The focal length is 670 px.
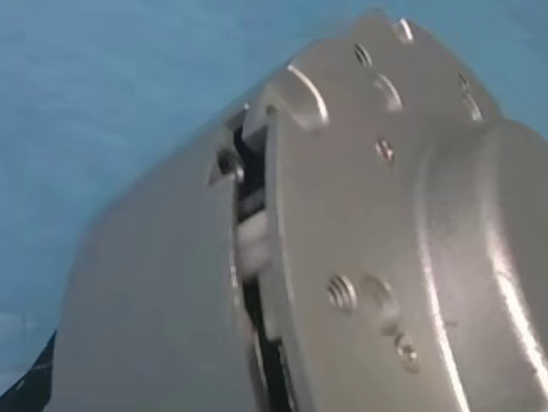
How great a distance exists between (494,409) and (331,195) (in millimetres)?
26

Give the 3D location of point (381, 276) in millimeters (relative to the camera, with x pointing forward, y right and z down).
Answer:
(63, 11, 7)

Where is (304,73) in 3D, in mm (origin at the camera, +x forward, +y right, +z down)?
(75, 4, -15)

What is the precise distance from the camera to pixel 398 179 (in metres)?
0.073

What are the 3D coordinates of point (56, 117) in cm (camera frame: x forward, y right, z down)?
(16.2, -5.0, -2.1)

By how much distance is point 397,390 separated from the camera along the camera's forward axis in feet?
0.191

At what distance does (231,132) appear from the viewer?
0.070 metres

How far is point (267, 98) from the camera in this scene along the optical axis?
0.230ft

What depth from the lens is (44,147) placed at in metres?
0.155

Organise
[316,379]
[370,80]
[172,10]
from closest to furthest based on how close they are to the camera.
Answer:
[316,379], [370,80], [172,10]

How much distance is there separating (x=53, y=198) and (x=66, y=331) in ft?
0.259

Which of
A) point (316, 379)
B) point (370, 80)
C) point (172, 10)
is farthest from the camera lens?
point (172, 10)

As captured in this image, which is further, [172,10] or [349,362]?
[172,10]

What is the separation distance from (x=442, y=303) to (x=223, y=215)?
2.4 cm

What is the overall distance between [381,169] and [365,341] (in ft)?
0.070

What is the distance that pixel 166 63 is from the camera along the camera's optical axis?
189 millimetres

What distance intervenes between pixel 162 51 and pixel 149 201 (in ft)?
0.422

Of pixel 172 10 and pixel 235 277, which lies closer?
pixel 235 277

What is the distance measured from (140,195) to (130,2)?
0.473ft

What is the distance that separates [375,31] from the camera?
9.0 centimetres

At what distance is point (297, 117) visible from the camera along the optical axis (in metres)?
0.070

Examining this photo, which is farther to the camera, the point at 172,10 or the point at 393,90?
the point at 172,10

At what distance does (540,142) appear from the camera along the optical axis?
92mm
